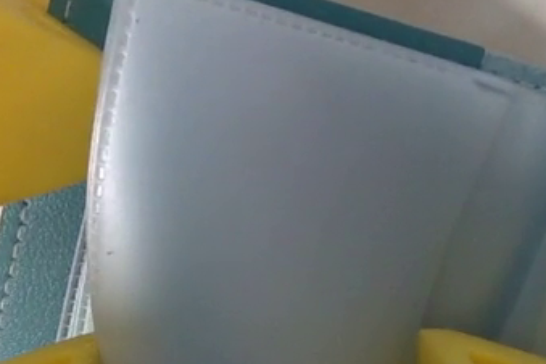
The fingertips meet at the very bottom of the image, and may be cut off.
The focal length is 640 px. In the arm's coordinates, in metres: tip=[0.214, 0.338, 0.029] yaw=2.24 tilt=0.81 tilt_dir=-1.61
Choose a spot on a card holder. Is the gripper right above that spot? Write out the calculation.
Card holder: at (284, 213)
Where the gripper would land: (271, 362)
Error right in the image: about 0.011 m
Error up in the image: about 0.023 m
Image right, in the arm's axes = (cos(yaw), sin(yaw)) = (cos(2.24), sin(2.24)) = (-0.620, 0.784)
Image up, in the arm's axes = (-sin(yaw), cos(yaw)) = (-0.784, -0.620)
Move = error right * image right + error up * image up = 0.011 * (-0.620, 0.784) + 0.023 * (-0.784, -0.620) = (-0.025, -0.006) m
New position = tip + move = (0.214, 0.338) + (-0.025, -0.006) = (0.189, 0.332) m
Distance to move = sqrt((-0.025)^2 + (-0.006)^2) = 0.026 m
Lined up (within 0.02 m)? 0.026 >= 0.02, so no
